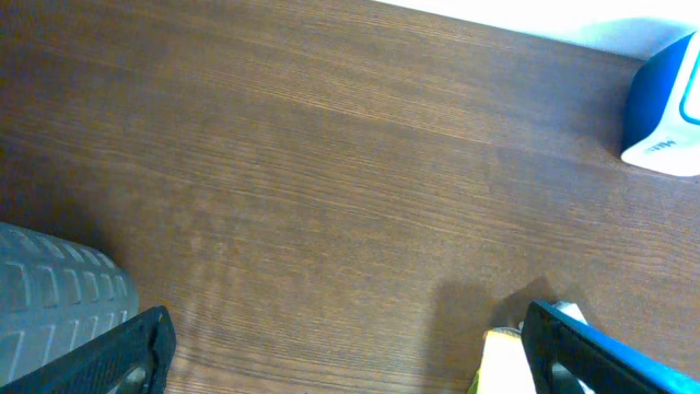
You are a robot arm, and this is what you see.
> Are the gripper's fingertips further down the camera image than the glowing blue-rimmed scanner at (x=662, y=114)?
Yes
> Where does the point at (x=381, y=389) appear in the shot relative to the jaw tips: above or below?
Below
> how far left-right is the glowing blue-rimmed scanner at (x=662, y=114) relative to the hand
0.303 metres right
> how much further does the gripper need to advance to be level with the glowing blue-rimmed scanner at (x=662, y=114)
Approx. 0.274 metres
